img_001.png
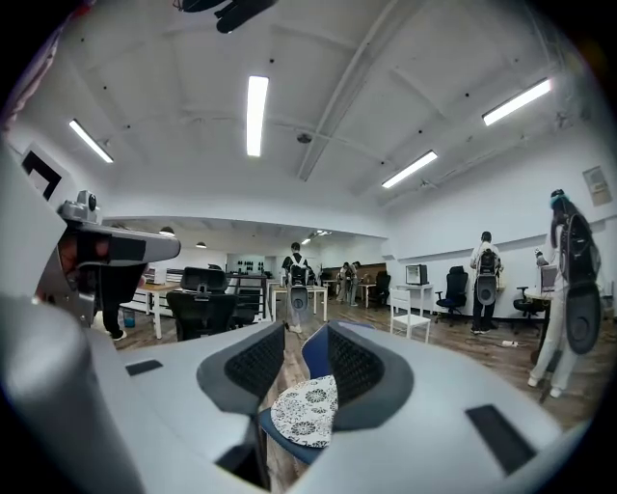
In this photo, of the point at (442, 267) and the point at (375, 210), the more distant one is the point at (375, 210).
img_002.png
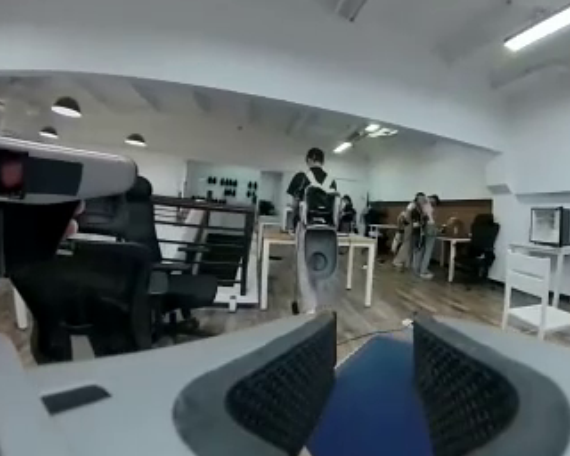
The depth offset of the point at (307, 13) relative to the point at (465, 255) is -4 feet.
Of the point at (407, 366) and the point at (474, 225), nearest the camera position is the point at (407, 366).
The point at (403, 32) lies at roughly 8 feet from the camera.
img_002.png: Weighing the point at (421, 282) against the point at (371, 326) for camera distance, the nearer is the point at (371, 326).
